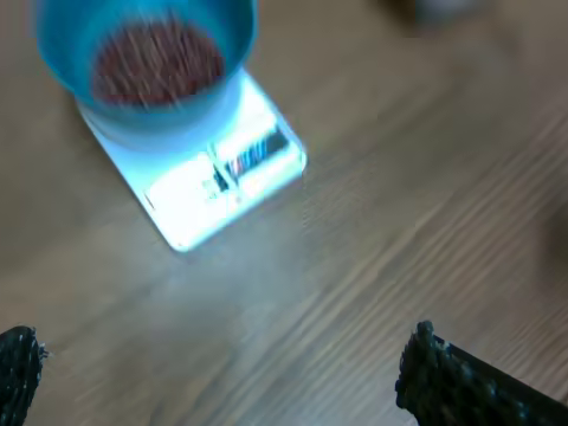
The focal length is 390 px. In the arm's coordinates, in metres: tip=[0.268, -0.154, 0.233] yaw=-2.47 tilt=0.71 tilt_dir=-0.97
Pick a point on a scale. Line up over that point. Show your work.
Scale: at (220, 178)
Where the gripper would land: (209, 323)
Error right in the image: about 0.008 m
Error up in the image: about 0.126 m
Image right, in the arm's axes = (cos(yaw), sin(yaw)) = (cos(-2.47), sin(-2.47)) = (-0.783, -0.622)
Image up, in the arm's axes = (-sin(yaw), cos(yaw)) = (0.622, -0.783)
Move = error right * image right + error up * image up = 0.008 * (-0.783, -0.622) + 0.126 * (0.622, -0.783) = (0.072, -0.104) m
Target = tip + move = (0.268, -0.154) + (0.072, -0.104) = (0.340, -0.258) m
Distance to move = sqrt(0.072^2 + (-0.104)^2) = 0.126 m
Already lined up (within 0.02 m)? 0.126 >= 0.02, so no
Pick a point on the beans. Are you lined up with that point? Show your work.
Beans: at (157, 62)
Where the gripper would land: (209, 323)
Error right in the image: about -0.049 m
Error up in the image: about 0.215 m
Image right, in the arm's axes = (cos(yaw), sin(yaw)) = (cos(-2.47), sin(-2.47)) = (-0.783, -0.622)
Image up, in the arm's axes = (-sin(yaw), cos(yaw)) = (0.622, -0.783)
Move = error right * image right + error up * image up = -0.049 * (-0.783, -0.622) + 0.215 * (0.622, -0.783) = (0.172, -0.138) m
Target = tip + move = (0.268, -0.154) + (0.172, -0.138) = (0.440, -0.292) m
Distance to move = sqrt(0.172^2 + (-0.138)^2) = 0.221 m
Lined up (within 0.02 m)? 0.221 >= 0.02, so no
